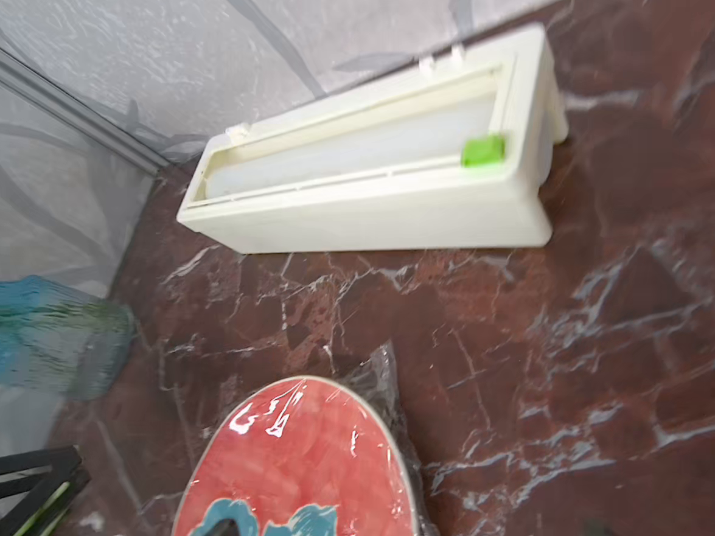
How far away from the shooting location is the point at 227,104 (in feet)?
2.03

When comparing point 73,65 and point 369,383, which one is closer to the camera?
point 369,383

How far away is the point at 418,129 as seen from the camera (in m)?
0.26

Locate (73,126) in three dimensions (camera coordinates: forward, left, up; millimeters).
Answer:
(713, 432, 200)

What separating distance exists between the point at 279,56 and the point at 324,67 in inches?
2.11

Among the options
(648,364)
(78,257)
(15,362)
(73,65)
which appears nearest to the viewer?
(648,364)

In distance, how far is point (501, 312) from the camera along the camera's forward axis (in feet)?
0.83

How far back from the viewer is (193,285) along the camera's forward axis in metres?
0.52

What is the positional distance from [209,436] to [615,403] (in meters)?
0.34

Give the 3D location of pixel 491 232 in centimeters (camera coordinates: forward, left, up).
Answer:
(25.2, -8.6, 2.0)

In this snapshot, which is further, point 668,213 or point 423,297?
point 423,297

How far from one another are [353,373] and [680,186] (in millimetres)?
237

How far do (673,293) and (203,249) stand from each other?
497 millimetres

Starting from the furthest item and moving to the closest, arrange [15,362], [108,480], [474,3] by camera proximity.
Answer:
[15,362], [108,480], [474,3]

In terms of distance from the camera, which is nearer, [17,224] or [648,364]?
[648,364]

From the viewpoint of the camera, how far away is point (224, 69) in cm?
56.2

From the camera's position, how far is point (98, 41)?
0.58 m

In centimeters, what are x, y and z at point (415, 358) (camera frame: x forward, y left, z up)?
(27.9, -4.1, -6.0)

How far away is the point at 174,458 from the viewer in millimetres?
411

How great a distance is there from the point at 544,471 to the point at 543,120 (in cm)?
18.0

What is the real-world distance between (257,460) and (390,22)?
15.98 inches

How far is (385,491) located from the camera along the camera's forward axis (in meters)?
0.23

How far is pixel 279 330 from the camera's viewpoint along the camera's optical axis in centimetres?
38.6
